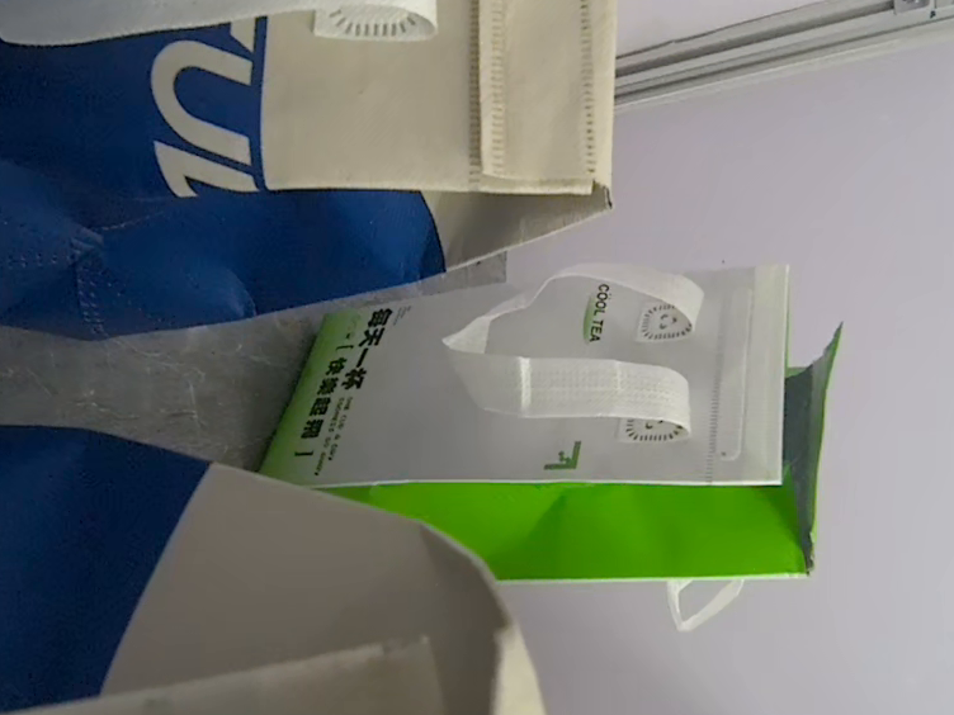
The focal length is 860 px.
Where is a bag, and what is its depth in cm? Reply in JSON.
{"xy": [622, 454], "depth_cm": 37.2}
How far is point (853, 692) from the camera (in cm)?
67.5
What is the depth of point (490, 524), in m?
0.440
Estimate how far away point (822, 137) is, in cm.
75.3
